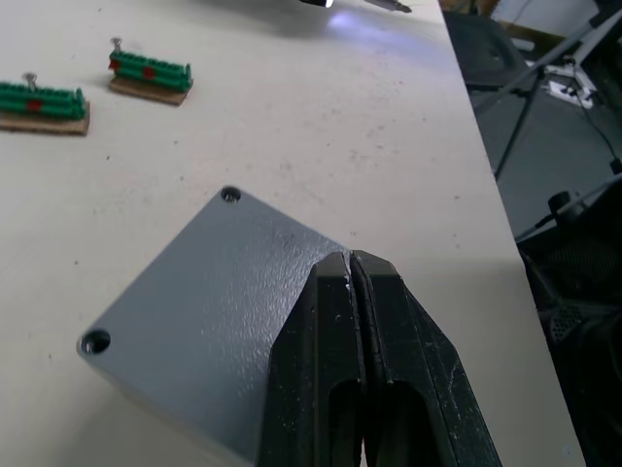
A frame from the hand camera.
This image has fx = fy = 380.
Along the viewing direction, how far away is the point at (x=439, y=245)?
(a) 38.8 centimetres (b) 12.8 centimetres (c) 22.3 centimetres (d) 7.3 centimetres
c
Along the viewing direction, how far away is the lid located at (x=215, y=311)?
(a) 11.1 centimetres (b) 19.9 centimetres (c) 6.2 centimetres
a
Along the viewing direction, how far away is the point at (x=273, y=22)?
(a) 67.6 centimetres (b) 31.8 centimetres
b
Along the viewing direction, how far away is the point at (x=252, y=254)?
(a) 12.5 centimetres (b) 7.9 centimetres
a
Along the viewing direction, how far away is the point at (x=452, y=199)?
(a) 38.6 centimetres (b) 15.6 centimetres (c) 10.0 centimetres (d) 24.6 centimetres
d
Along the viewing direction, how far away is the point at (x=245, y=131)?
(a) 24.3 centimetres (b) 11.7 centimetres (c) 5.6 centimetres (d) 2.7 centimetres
a
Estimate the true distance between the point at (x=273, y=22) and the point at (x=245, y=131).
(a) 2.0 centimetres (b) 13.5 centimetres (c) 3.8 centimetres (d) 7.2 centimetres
b
